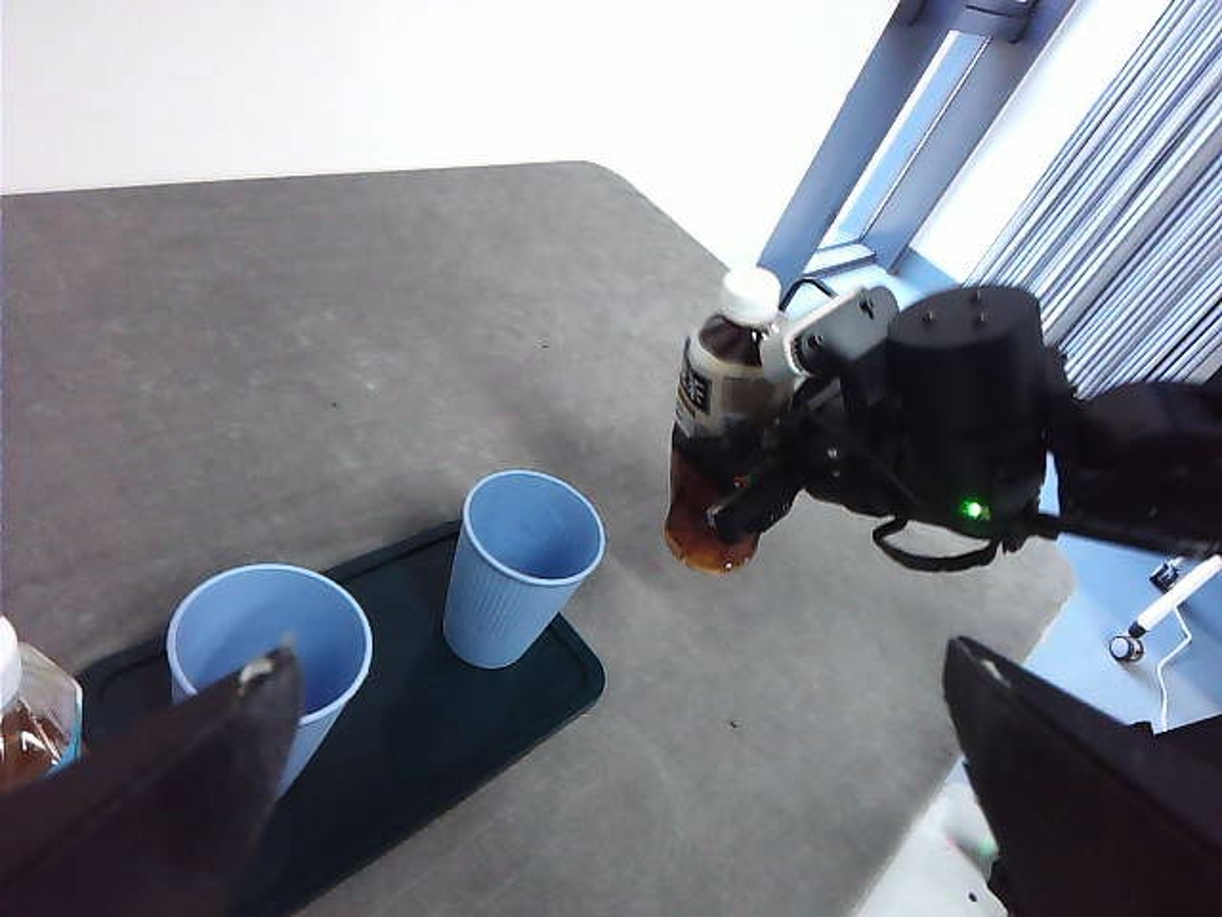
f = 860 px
**Question:** The blue cup at (531, 539), length end to end?
**Answer:** 12.2 centimeters

